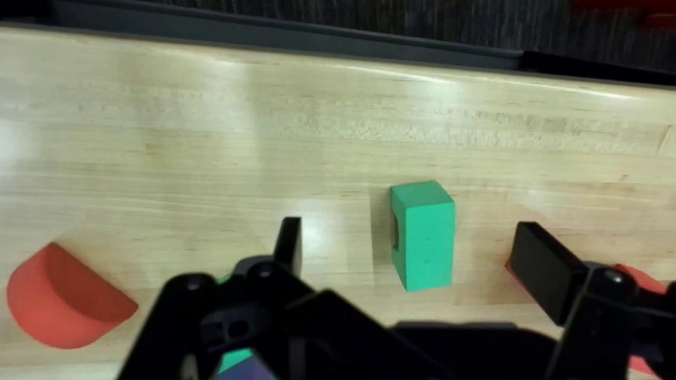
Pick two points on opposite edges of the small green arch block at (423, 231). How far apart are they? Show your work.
Actual span: about 8.2 cm
Opposite edges: (421, 181), (426, 288)
Apparent span = sqrt((426 - 421)^2 + (288 - 181)^2) = 107 px
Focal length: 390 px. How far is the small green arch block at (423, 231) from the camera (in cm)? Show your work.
Depth = focal length * actual span / apparent span = 390 * 8.2 / 107 = 29.9 cm
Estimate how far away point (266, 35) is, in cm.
115.8
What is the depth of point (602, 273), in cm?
11.7
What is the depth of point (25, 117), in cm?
23.9
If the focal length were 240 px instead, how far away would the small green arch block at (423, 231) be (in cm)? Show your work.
Depth = focal length * actual span / apparent span = 240 * 8.2 / 107 = 18.4 cm
